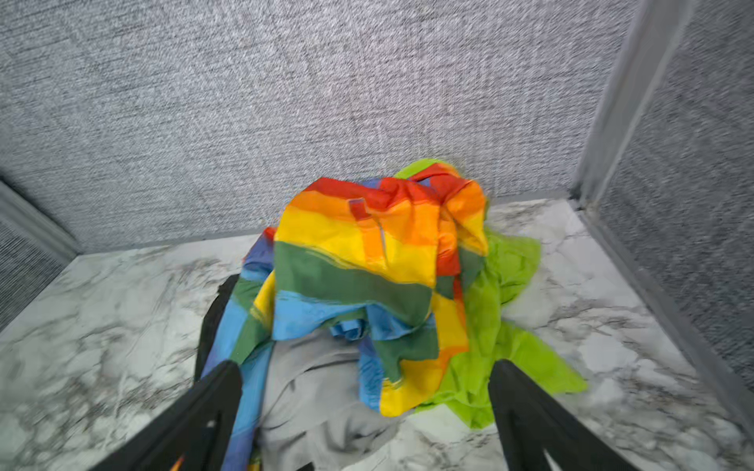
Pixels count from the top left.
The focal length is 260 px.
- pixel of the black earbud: black earbud not found
